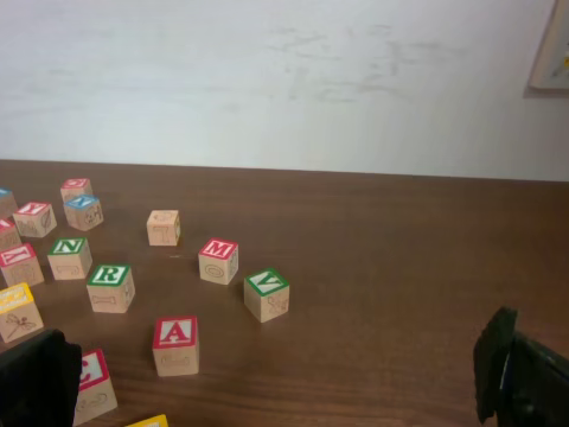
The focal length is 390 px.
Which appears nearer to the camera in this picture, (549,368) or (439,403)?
(549,368)

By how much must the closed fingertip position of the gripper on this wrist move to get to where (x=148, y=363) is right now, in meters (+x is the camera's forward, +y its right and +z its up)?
(0.195, -0.098, -0.081)

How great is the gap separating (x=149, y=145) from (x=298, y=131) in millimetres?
239

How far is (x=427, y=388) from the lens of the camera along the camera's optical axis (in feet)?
0.94

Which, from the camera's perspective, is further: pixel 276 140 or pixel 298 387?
pixel 276 140

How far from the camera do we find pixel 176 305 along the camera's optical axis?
13.63 inches

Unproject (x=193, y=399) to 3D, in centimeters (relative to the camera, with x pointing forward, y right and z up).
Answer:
(26.6, -6.4, -13.1)

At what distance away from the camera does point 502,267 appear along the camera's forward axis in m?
0.42

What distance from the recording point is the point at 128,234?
44.5 cm

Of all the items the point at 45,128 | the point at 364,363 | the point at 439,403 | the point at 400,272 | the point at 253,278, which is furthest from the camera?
the point at 45,128

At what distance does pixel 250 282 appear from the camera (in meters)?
0.33

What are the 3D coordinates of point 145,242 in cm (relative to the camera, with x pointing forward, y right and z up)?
(43.2, -16.0, -3.3)

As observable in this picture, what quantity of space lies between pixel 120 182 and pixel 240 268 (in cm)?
28.3

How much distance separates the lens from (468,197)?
22.21 inches

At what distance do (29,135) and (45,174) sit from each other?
3.41 inches

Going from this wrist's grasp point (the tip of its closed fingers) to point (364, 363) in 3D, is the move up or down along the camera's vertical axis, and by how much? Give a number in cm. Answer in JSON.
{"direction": "down", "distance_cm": 8.1}

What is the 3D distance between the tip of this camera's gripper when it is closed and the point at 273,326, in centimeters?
24.4

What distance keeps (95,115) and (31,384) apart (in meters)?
0.60

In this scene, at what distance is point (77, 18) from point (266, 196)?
0.36m

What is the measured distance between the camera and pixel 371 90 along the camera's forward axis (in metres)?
0.56

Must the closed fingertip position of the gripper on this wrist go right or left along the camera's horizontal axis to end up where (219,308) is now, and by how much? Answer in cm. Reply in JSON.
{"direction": "left", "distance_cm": 5.2}

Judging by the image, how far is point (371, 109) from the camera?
0.58 meters

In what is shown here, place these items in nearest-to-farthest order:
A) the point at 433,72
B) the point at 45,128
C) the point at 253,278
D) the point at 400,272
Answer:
the point at 253,278 < the point at 400,272 < the point at 433,72 < the point at 45,128

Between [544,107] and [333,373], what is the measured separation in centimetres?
51.0

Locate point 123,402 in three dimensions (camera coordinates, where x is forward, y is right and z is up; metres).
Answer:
(0.260, -0.112, -0.132)

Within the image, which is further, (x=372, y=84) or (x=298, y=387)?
(x=372, y=84)

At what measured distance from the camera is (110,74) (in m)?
0.56
